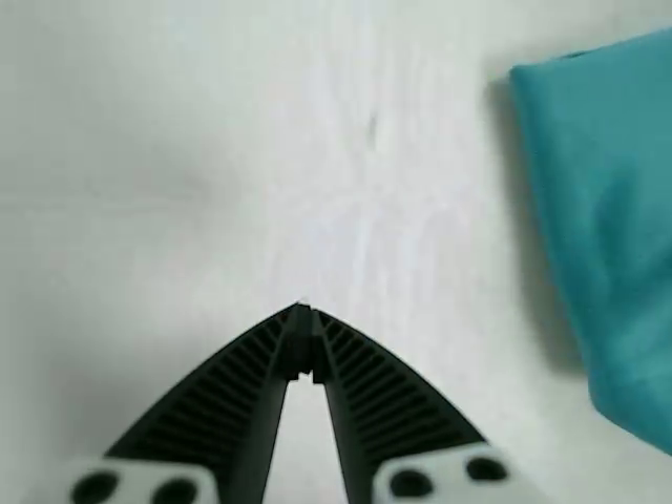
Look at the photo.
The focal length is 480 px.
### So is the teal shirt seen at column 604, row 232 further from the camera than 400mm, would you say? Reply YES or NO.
NO

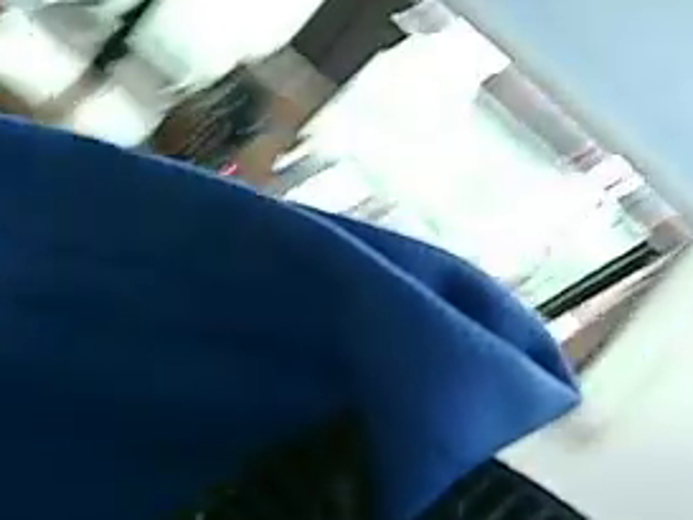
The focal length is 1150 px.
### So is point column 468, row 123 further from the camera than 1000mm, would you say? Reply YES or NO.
YES

